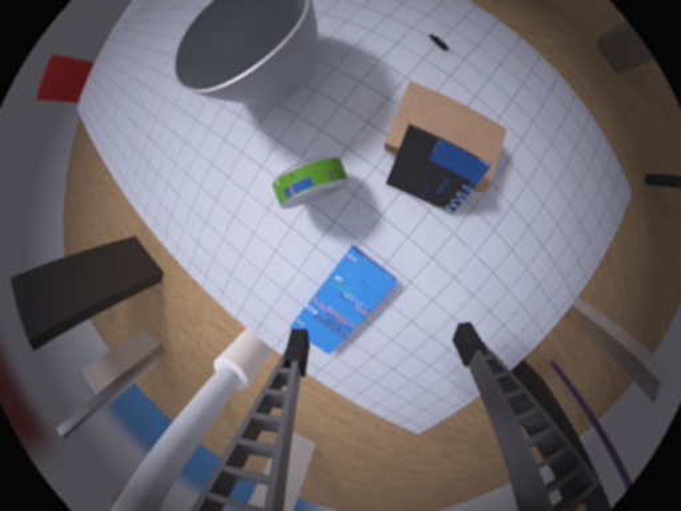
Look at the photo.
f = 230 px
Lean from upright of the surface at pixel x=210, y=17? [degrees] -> 5
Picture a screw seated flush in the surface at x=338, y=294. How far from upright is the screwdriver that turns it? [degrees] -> 0
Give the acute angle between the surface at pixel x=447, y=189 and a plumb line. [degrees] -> 43
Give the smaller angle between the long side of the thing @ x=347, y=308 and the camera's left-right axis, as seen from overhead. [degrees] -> 54
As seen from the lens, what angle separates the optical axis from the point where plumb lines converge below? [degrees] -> 18
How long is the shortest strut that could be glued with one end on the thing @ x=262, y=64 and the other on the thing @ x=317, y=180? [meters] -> 0.103
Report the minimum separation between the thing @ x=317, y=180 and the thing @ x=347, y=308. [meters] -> 0.073
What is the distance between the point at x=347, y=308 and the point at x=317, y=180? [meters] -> 0.177
